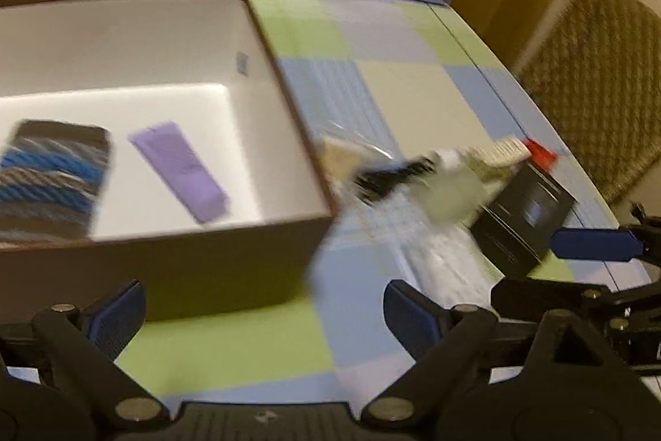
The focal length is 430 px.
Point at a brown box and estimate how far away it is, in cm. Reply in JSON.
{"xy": [74, 262], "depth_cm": 19.2}
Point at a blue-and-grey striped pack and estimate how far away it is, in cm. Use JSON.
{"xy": [48, 184], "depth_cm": 30.2}
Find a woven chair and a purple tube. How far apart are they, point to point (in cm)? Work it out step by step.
Woven chair: at (619, 85), depth: about 72.0 cm
Purple tube: at (181, 172), depth: about 33.9 cm
Offset across the image: about 89.3 cm
Depth offset = 72.0 - 33.9 = 38.1 cm
Total distance = sqrt(offset across the image^2 + depth offset^2) = sqrt(89.3^2 + 38.1^2) = 97.1 cm
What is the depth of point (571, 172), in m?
0.488
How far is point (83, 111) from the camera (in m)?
0.387
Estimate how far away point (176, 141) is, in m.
0.367
